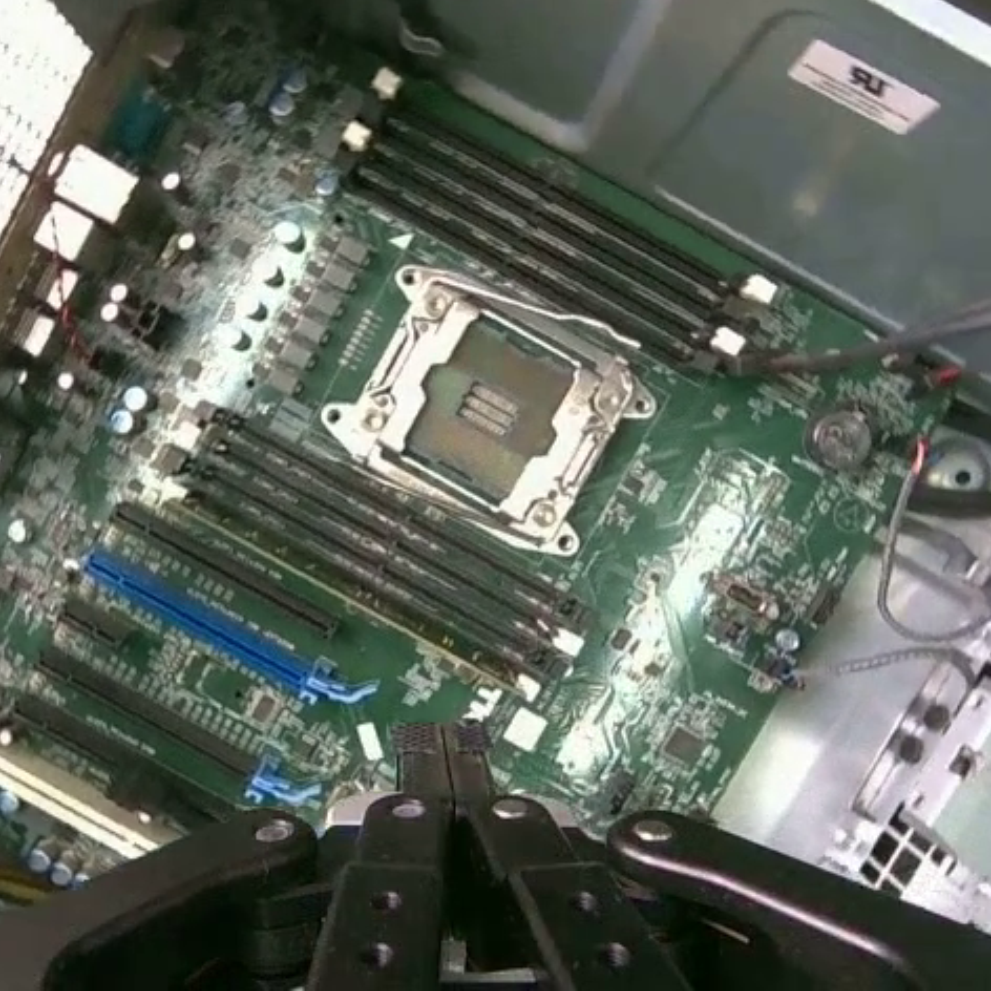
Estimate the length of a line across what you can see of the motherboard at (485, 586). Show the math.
Actual size ≈ 29.6 cm
Opposite edges: (31, 367), (762, 721)
Size in the image = √((762 - 31)² + (721 - 367)²) = 812 px
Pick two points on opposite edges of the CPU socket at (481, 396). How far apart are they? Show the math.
Actual size ≈ 8.4 cm
Opposite edges: (389, 346), (597, 460)
Size in the image = √((597 - 389)² + (460 - 346)²) = 237 px
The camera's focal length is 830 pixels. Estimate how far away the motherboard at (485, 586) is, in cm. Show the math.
Distance from the camera = focal length · actual size / size in the image = 830 · 29.6 / 812 = 30.3 cm
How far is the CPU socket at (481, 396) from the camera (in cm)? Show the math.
Distance from the camera = focal length · actual size / size in the image = 830 · 8.4 / 237 = 29.4 cm
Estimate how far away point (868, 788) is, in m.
0.31
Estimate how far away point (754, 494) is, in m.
0.30
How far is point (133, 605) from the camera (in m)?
0.30
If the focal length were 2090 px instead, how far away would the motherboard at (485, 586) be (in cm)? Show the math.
Distance from the camera = focal length · actual size / size in the image = 2090 · 29.6 / 812 = 76.2 cm
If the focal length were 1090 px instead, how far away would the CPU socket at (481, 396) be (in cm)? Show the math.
Distance from the camera = focal length · actual size / size in the image = 1090 · 8.4 / 237 = 38.6 cm
